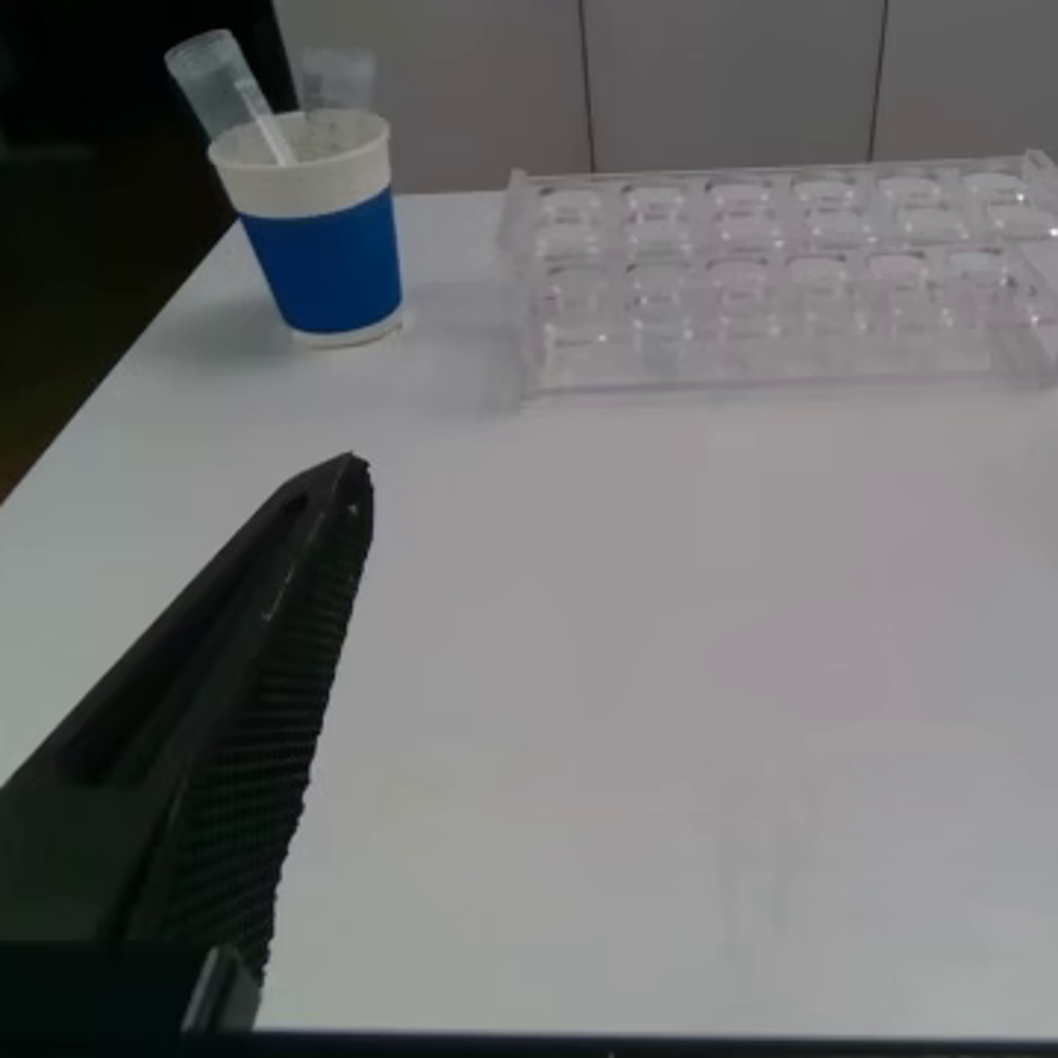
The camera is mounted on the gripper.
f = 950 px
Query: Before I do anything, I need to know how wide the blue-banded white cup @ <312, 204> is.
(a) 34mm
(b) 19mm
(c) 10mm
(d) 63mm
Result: d
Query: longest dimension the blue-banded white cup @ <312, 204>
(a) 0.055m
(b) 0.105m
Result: b
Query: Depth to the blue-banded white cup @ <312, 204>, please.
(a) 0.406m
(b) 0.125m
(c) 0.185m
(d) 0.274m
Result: a
